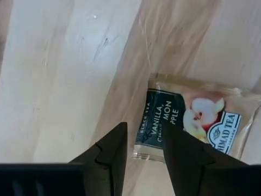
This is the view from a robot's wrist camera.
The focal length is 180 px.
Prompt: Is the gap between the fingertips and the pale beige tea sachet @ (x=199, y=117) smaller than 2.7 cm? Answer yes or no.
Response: no

